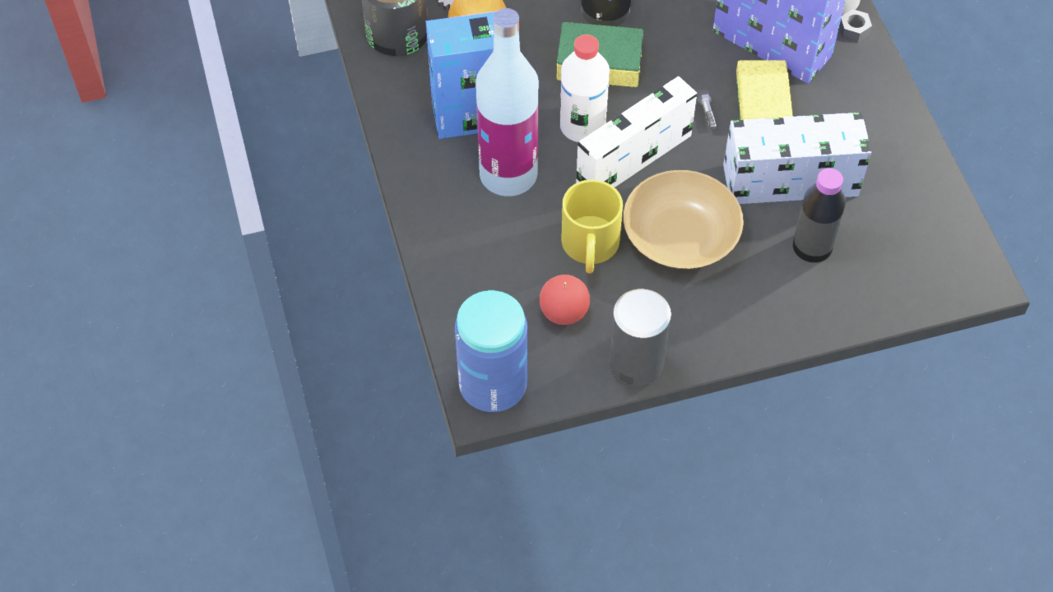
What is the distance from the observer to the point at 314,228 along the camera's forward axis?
3092 millimetres

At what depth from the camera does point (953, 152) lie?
318.7 centimetres

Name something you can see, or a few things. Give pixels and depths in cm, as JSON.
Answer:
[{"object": "box", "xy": [637, 135], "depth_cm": 208.7}, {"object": "bottle", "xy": [507, 113], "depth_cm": 199.3}]

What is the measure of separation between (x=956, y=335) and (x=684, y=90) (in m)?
1.080

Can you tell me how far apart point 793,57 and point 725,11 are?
0.370ft

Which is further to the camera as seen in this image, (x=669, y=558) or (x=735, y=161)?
(x=669, y=558)

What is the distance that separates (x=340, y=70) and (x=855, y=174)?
4.817 feet

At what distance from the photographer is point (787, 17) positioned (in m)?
2.169

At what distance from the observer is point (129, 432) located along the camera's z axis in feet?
9.398

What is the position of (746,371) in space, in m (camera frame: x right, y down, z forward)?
(0.267, 0.091, 2.001)

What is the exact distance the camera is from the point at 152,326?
9.770 ft

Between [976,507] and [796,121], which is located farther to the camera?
[976,507]

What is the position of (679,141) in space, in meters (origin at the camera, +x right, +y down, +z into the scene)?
(0.203, -0.204, 2.181)

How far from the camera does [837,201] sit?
1.990m

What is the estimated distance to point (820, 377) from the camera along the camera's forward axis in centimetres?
292.2

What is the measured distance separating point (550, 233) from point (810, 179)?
0.338 meters

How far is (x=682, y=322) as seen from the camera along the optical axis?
2.037 metres

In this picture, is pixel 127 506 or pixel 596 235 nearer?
pixel 596 235
